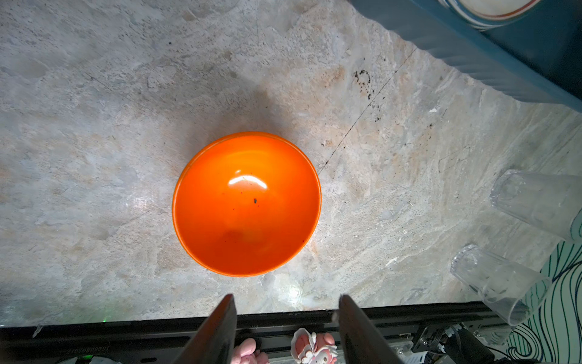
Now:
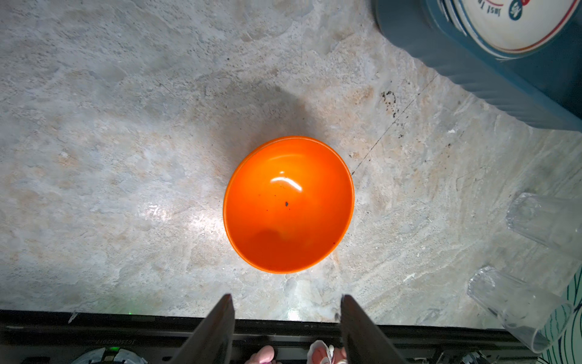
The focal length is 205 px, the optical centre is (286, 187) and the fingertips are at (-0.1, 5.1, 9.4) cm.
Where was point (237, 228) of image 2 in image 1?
[193, 235]
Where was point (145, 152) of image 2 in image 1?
[87, 157]
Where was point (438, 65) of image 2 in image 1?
[415, 38]
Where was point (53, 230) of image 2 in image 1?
out of view
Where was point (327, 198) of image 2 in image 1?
[293, 195]
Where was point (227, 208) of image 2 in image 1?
[177, 216]
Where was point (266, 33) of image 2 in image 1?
[213, 9]
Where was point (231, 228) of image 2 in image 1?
[184, 236]
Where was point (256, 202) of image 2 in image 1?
[220, 202]
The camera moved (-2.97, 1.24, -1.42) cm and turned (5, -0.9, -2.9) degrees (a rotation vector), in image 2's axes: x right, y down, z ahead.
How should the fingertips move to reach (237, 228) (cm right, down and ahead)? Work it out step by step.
In image 1: (193, 235)
Lens distortion: small
Without the rotation = (193, 235) rotated by (-5, 0.9, 2.9) degrees = (192, 249)
Parallax in x = 192 - 237 = -45 px
Pixels from centre = 192 - 286 = -94 px
Depth = (focal length * move right - pixels from centre * move ahead) / parallax = (205 * (-2.97) - (-94) * (-1.42)) / (-45) = (-608.85 - 133.48) / (-45) = -742.33 / (-45) = 16.5 cm
Right of the camera ~ -3.9 cm
Down from the camera ~ 3.1 cm
From the fingertips = (right, down, depth) - fingertips = (-3.9, 3.1, 16.5) - (-0.1, 5.1, 9.4) = (-3.8, -2.0, 7.1) cm
Between the fingers? no
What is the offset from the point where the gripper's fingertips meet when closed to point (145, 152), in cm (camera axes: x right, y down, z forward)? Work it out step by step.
In image 1: (87, 157)
Lens distortion: small
Without the rotation = (87, 157) rotated by (-5, 0.9, 2.9) degrees = (97, 166)
Parallax in x = 97 - 145 = -48 px
Pixels from centre = 97 - 286 = -189 px
Depth = (focal length * move right - pixels from centre * move ahead) / parallax = (205 * (-2.97) - (-189) * (-1.42)) / (-48) = (-608.85 - 268.38) / (-48) = -877.23 / (-48) = 18.3 cm
Right of the camera ~ -12.7 cm
Down from the camera ~ -2.9 cm
From the fingertips = (right, down, depth) - fingertips = (-12.7, -2.9, 18.3) - (-0.1, 5.1, 9.4) = (-12.6, -8.0, 8.9) cm
Between the fingers? no
